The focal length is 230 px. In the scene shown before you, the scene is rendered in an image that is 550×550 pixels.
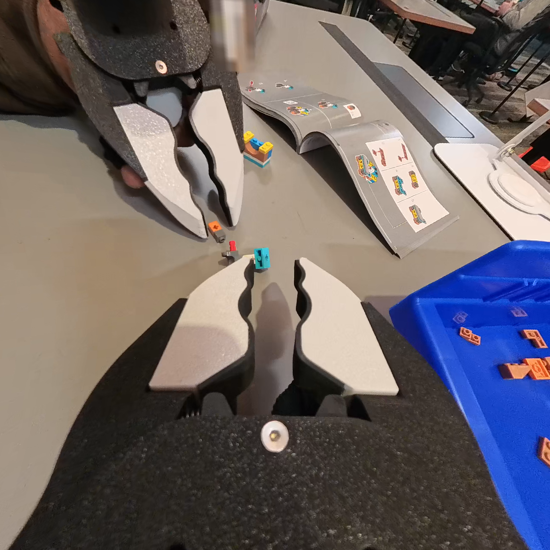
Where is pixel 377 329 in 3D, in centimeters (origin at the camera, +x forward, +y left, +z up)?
(8.3, -3.7, -2.0)

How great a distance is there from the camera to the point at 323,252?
8.42 inches

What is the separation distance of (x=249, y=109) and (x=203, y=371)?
1.123ft

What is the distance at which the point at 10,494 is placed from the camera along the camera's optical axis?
0.106 metres

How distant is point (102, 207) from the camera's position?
18.8 cm

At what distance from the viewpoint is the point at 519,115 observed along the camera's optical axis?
10.291 feet

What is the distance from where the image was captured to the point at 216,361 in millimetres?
70

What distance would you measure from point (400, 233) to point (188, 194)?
0.207 meters

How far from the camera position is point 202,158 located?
0.787 ft

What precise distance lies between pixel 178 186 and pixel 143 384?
0.137 metres

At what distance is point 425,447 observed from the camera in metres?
0.052

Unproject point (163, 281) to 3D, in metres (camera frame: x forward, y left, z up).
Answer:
(0.169, 0.082, -0.005)

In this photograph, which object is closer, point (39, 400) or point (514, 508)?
point (514, 508)

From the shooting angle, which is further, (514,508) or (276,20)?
(276,20)

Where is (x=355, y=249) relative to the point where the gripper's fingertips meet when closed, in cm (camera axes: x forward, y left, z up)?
(8.0, -7.9, 1.7)

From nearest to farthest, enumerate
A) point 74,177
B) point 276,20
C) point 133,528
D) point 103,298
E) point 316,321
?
point 133,528 → point 316,321 → point 103,298 → point 74,177 → point 276,20

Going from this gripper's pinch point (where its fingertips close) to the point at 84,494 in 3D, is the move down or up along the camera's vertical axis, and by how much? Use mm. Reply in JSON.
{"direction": "down", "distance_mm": 48}

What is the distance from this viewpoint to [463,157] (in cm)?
35.7

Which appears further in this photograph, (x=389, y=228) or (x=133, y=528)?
(x=389, y=228)

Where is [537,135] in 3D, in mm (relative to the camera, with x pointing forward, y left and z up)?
(2995, -3404, 1816)

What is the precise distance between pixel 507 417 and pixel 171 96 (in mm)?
334

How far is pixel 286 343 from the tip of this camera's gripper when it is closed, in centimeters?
6.2

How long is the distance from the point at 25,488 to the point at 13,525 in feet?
0.041

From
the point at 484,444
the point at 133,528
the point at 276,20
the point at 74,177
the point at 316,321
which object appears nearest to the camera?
the point at 133,528

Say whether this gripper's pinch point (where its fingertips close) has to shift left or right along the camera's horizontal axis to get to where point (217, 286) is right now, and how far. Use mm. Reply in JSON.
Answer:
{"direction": "left", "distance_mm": 25}

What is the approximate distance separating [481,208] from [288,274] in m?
0.298

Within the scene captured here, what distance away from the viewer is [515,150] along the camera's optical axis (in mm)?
2607
